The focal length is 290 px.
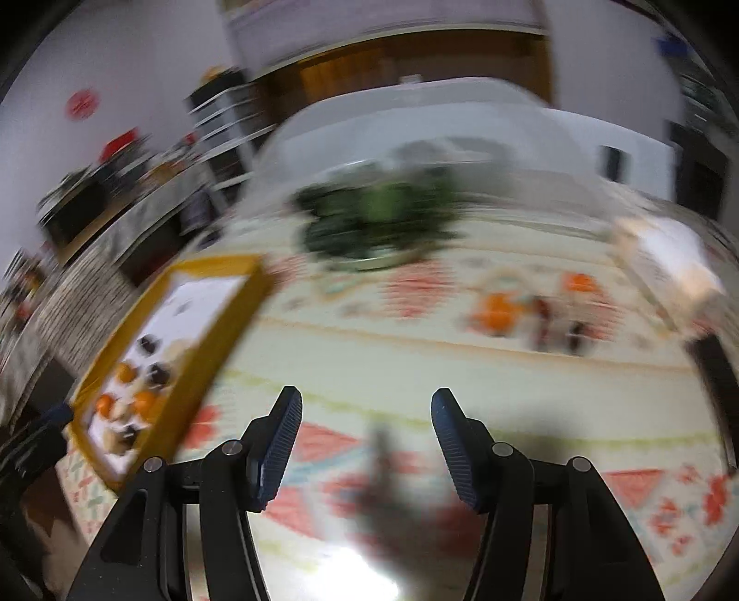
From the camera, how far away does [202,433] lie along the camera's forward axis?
213 millimetres

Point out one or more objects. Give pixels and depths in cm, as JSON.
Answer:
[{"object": "loose oranges", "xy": [496, 312], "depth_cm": 20.3}, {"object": "tray", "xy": [217, 319], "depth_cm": 25.4}]

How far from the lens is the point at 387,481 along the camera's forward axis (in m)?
0.163

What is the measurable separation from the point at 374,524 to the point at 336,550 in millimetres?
31

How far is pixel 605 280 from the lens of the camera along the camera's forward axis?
0.227 meters

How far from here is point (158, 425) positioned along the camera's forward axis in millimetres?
185

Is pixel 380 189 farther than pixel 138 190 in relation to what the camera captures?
No

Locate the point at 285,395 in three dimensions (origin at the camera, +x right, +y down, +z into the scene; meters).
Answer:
(-0.030, 0.029, 0.101)

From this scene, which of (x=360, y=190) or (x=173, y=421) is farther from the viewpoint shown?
(x=360, y=190)

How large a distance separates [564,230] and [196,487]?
16.59 inches

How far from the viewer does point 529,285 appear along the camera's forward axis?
9.84 inches

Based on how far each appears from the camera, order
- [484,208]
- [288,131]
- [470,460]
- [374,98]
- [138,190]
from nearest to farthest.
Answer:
[470,460] → [484,208] → [374,98] → [288,131] → [138,190]

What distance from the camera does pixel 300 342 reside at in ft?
0.870

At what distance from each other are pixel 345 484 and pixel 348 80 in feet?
5.415

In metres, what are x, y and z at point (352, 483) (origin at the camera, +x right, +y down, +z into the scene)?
(-0.009, 0.109, 0.167)

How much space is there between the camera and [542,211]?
0.305 meters

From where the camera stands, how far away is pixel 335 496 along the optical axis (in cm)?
16.2

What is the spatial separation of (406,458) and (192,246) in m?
0.616
